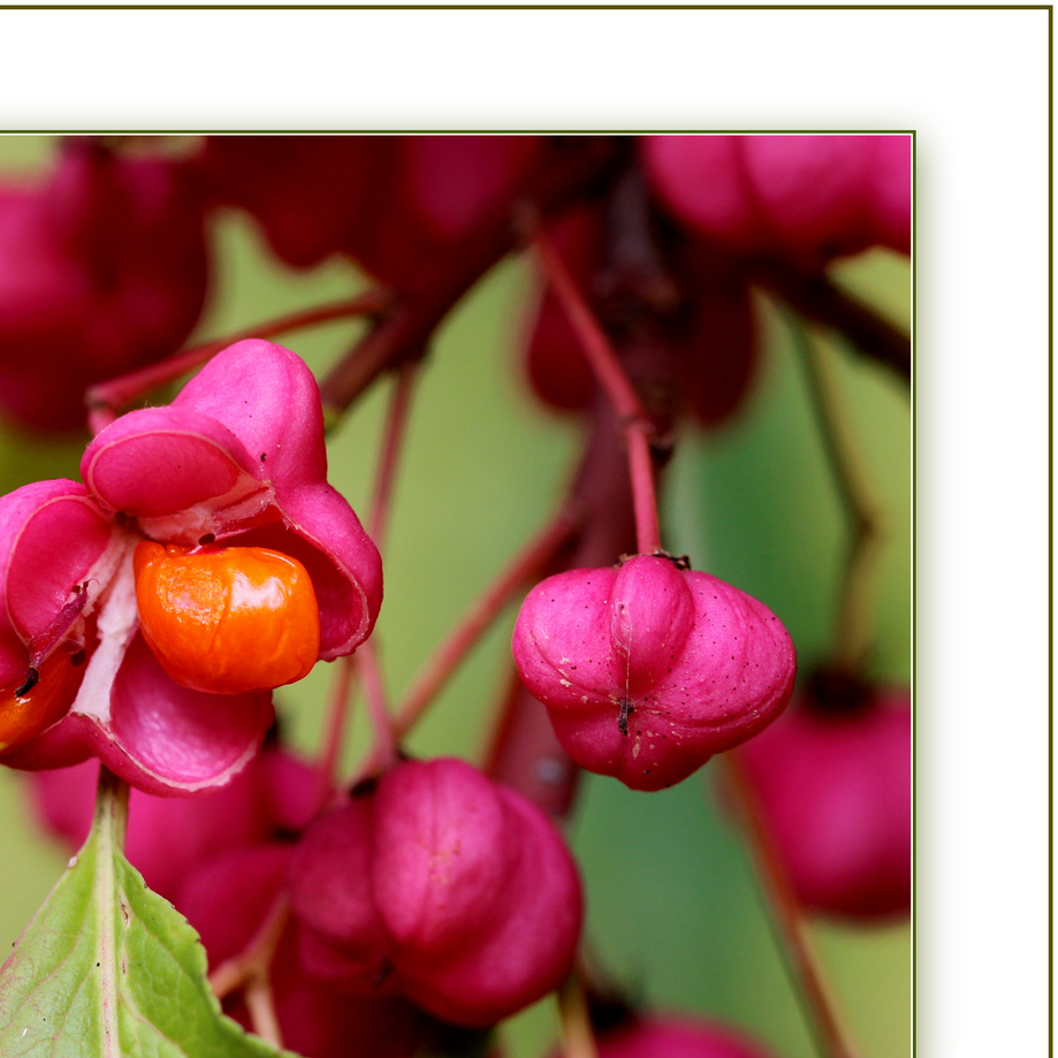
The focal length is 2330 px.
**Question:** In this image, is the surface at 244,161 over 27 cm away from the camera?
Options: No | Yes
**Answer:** No

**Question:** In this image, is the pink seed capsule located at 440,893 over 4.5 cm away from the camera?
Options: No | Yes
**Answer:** Yes

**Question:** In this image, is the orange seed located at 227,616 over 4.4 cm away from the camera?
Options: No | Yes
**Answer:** Yes

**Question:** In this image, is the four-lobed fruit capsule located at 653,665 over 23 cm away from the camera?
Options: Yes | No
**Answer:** No

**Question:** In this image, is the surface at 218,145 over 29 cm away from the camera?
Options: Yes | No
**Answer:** No

